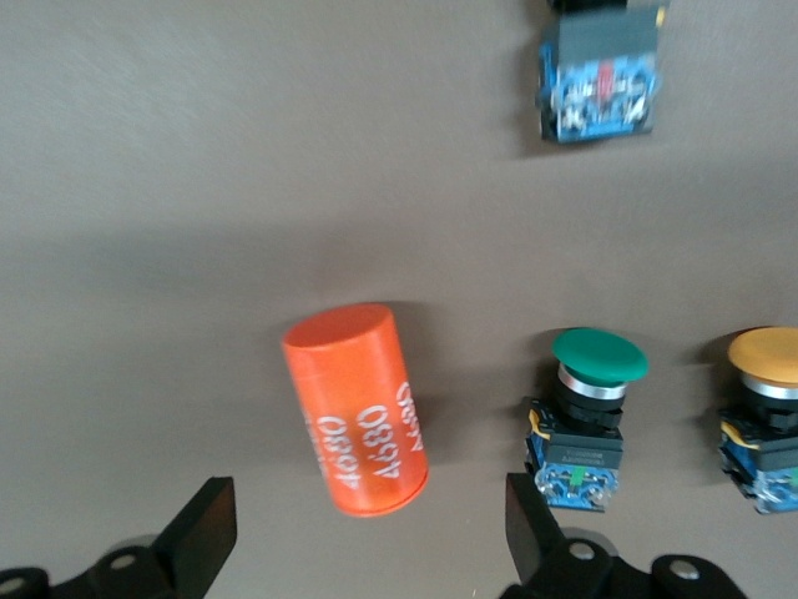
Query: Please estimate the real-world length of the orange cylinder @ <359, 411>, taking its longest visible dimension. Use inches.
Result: 4 in
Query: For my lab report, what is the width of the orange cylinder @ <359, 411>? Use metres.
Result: 0.05 m
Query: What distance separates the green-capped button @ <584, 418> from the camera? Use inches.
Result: 8 in
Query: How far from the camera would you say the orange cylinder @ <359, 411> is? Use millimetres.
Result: 188 mm
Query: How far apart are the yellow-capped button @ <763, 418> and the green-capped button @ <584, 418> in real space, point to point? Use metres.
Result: 0.08 m
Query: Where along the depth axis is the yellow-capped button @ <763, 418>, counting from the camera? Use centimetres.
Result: 21 cm
